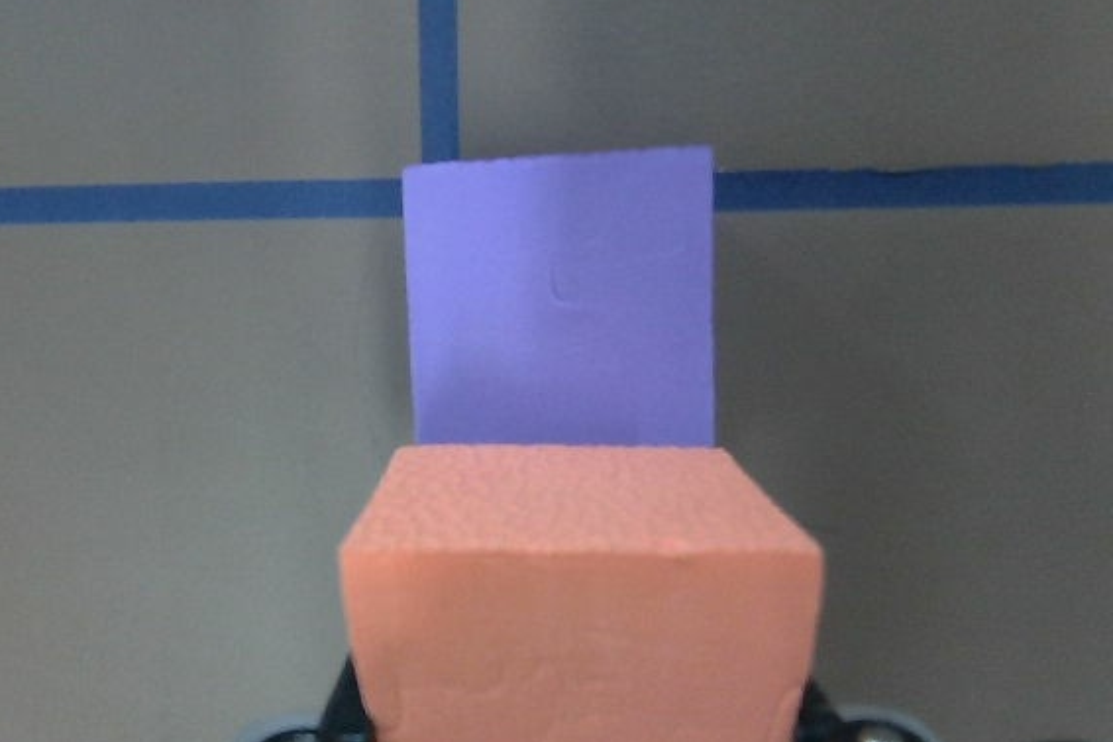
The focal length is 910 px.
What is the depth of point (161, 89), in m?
0.245
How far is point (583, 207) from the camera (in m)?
0.166
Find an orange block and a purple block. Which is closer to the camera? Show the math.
Orange block: pixel (583, 674), depth ≈ 11.8 cm
Purple block: pixel (562, 291), depth ≈ 16.9 cm
Comparison: 11.8 < 16.9
Closer: orange block
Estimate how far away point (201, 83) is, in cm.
24.4
